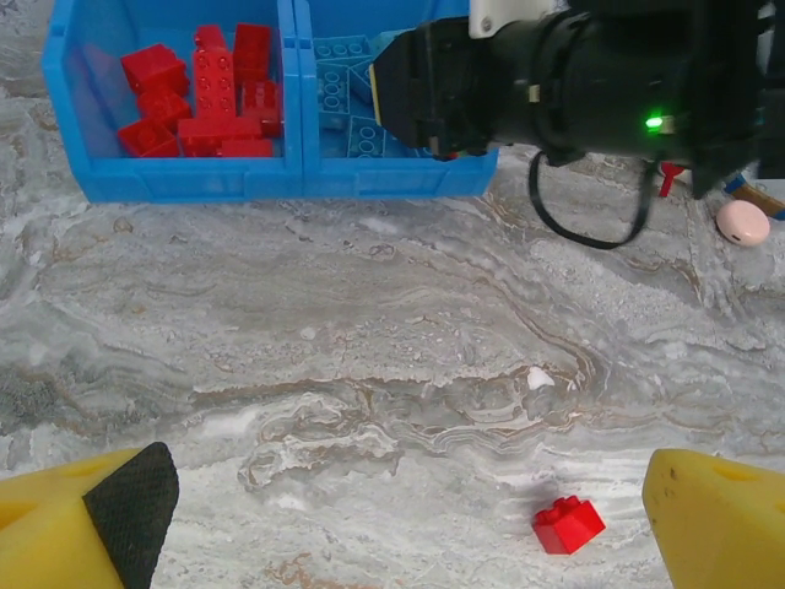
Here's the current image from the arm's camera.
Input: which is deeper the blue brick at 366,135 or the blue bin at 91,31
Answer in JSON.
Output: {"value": "blue brick"}
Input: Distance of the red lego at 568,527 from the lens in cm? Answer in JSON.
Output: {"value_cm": 29.5}
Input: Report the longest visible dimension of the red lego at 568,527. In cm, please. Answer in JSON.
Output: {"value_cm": 4.1}
